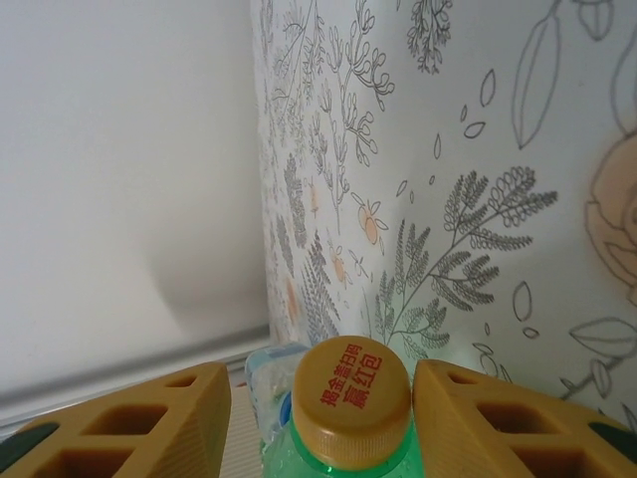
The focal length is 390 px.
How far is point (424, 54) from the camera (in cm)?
9.2
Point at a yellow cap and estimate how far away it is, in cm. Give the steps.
Location: (350, 392)
Endpoints: (293, 403), (410, 403)
Size in pixels = 410 - 293 = 117 px
Real size ~ 2.7 cm
Distance from the camera = focal length * real size / size in pixels = 390 * 2.7 / 117 = 9.0 cm
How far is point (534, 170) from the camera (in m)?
0.068
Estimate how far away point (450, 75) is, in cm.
8.4
